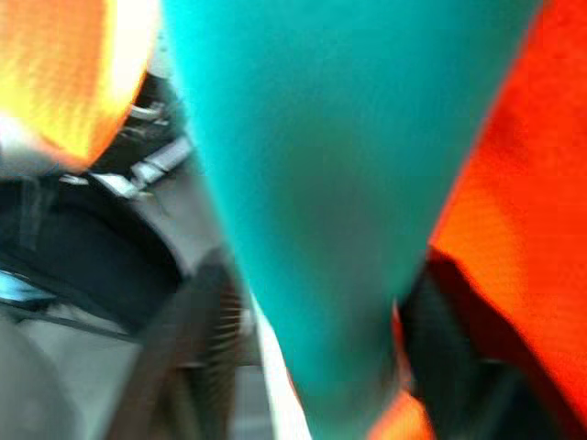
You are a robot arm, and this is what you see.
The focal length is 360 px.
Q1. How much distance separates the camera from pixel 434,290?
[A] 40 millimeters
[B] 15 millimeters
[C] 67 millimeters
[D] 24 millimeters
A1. C

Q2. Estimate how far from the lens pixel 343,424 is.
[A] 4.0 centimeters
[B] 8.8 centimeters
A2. B

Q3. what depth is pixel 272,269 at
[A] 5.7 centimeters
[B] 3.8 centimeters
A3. A

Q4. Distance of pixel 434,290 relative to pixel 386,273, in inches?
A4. 0.4 inches

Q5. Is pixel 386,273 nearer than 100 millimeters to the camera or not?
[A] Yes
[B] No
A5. A

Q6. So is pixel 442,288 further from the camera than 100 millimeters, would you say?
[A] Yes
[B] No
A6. B

